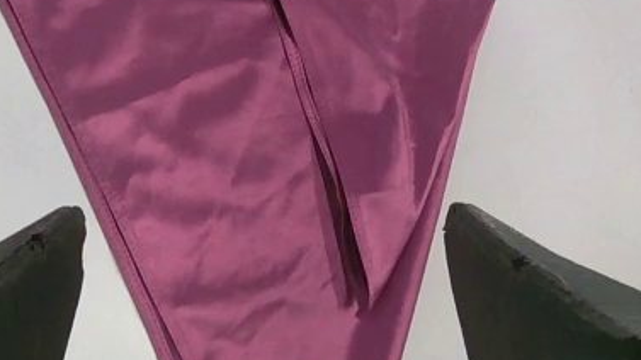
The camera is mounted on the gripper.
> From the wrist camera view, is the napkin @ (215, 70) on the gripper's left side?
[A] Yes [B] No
A
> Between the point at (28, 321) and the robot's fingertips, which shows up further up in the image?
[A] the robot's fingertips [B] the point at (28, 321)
A
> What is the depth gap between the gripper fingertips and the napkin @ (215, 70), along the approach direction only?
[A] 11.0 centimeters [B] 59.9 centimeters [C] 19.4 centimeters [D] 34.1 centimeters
C
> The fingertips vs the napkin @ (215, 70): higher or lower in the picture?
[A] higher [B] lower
B
